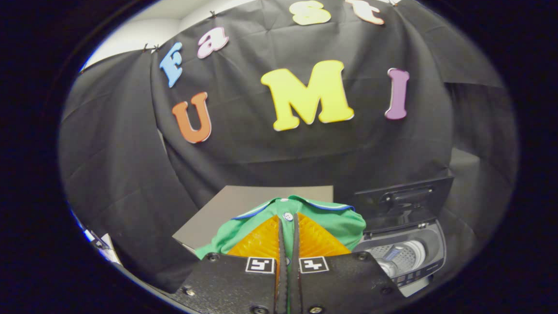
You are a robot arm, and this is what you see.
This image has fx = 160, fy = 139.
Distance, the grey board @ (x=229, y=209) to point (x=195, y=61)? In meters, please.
0.873

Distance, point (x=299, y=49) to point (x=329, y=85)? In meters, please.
0.232

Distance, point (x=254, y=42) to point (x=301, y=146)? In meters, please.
0.631

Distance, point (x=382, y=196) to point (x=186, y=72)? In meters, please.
1.124

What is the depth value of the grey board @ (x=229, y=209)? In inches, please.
15.0

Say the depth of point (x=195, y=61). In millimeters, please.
607

